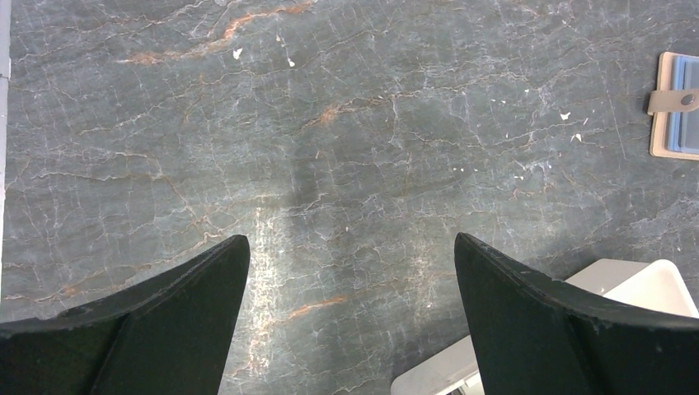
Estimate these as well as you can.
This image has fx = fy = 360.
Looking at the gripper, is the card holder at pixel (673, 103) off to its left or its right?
Right
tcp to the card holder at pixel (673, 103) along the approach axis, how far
19.2 centimeters
